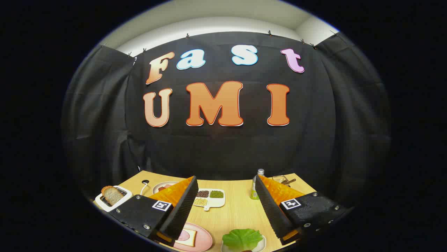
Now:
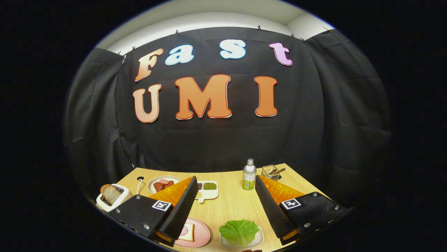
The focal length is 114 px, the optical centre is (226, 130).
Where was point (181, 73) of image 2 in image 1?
[193, 78]
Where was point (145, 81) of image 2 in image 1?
[156, 85]
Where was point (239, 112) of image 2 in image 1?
[251, 121]
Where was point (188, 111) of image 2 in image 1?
[199, 117]
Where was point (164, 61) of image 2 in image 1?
[175, 65]
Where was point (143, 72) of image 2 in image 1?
[154, 76]
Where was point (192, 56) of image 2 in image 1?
[203, 61]
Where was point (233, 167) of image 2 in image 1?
[242, 176]
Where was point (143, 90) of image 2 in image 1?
[153, 94]
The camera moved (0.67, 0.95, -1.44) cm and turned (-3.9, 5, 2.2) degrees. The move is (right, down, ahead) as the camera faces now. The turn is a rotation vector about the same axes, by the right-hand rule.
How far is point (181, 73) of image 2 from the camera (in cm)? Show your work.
Same point in image 1: (193, 78)
Lens distortion: too large to triangulate
Depth by eye ≈ 63.8 cm
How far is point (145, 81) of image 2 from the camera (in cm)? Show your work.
Same point in image 1: (156, 85)
Lens distortion: too large to triangulate
Depth by eye ≈ 64.2 cm
